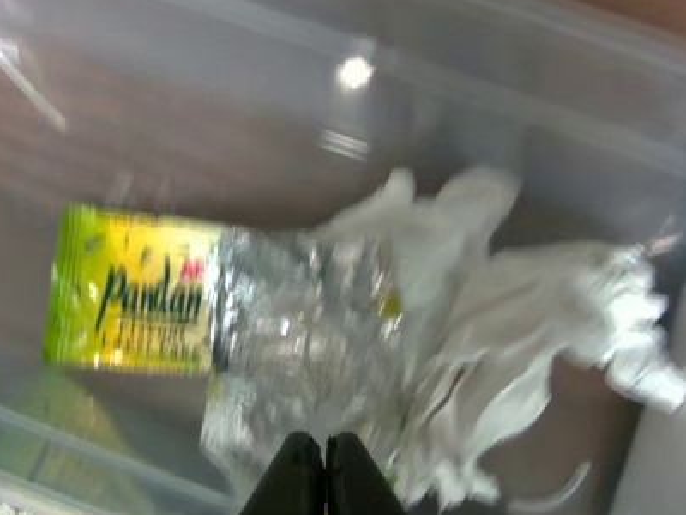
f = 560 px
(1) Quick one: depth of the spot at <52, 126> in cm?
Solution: 21.7
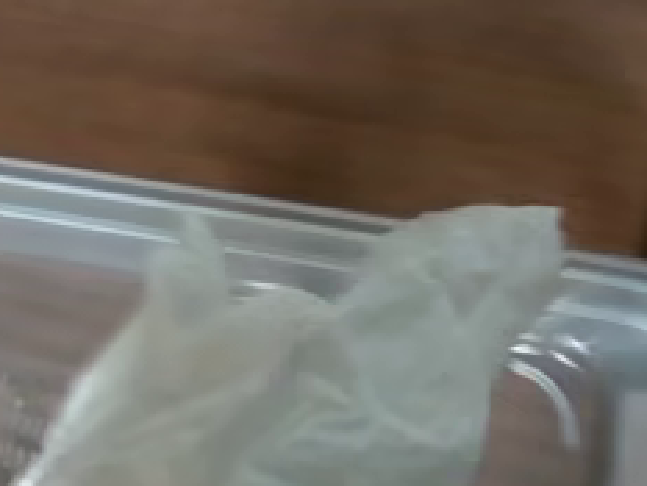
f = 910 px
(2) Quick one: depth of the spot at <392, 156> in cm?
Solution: 29.7
